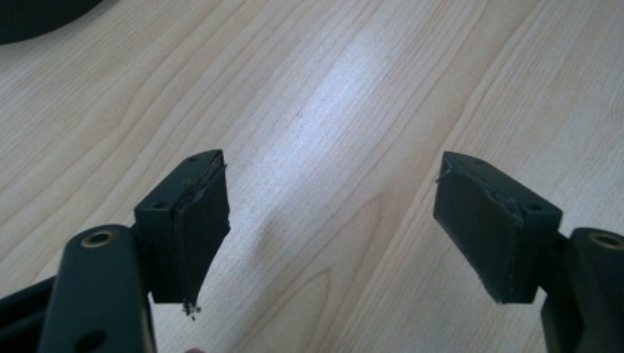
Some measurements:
### am i right that the point at x=308, y=37 is further from camera than the point at x=452, y=300
Yes

### Would you say the point at x=246, y=277 sits under 8 centimeters away from the camera?
No

### Would the point at x=330, y=181 be more than 7 centimeters from the camera in this shot?
Yes

### Range to the point at x=376, y=90?
15.8 centimeters

